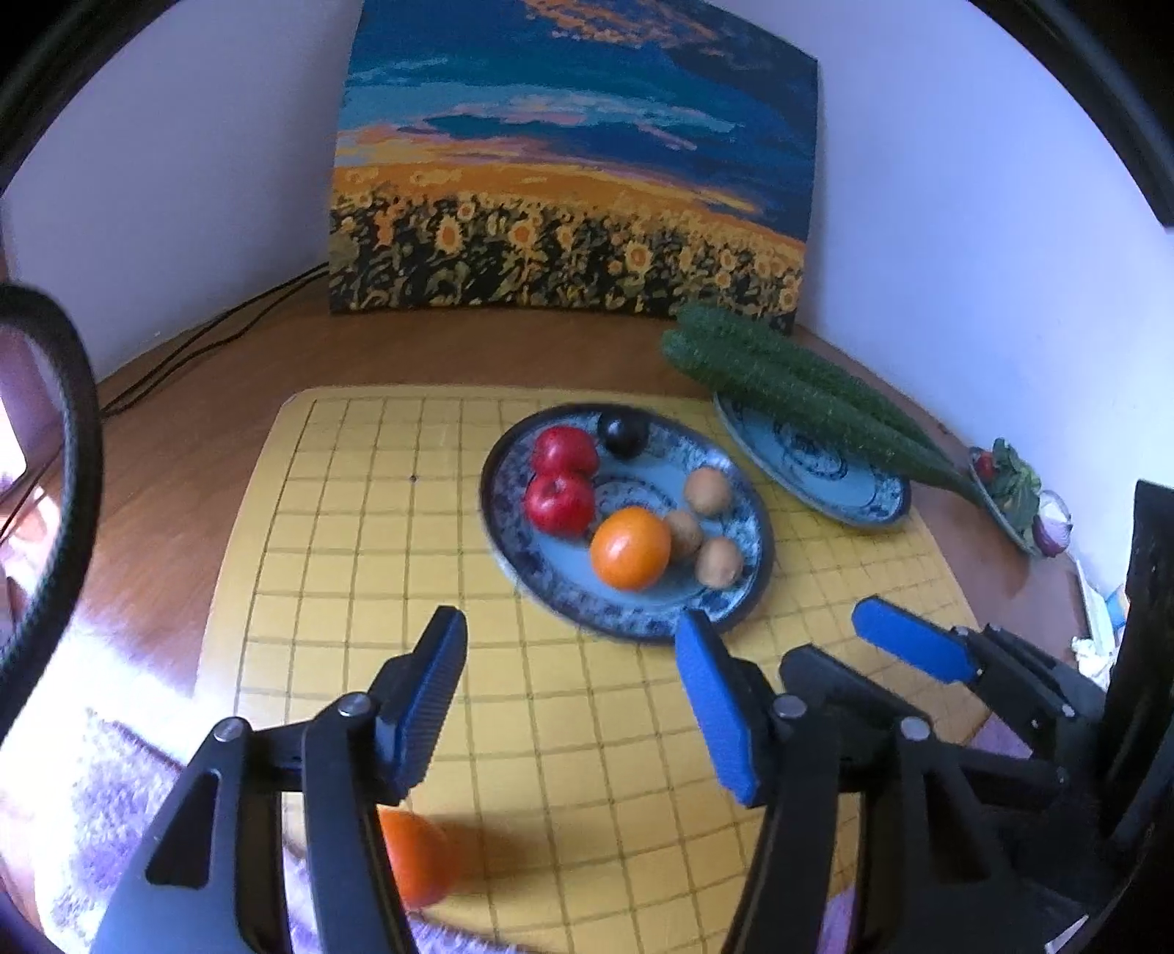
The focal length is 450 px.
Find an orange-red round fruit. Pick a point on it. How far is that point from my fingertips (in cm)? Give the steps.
Where the fingertips would meet: at (566, 616), depth ≈ 13.1 cm
Orange-red round fruit: at (633, 541), depth ≈ 17.1 cm
Forward = object depth - fingertip depth = 17.1 - 13.1 = 4.0 cm
Right of the fingertips ≈ 2.6 cm
Down from the fingertips ≈ -1.9 cm
Distance = sqrt(forward^2 + right^2 + down^2) = sqrt(4.0^2 + 2.6^2 + (-1.9)^2) = 5.1 cm
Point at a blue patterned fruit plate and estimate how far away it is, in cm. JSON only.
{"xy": [850, 492], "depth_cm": 27.2}
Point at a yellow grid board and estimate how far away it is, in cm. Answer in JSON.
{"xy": [577, 789], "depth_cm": 13.6}
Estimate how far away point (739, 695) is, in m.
0.078
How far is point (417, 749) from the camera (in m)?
0.072
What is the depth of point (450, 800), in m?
0.125
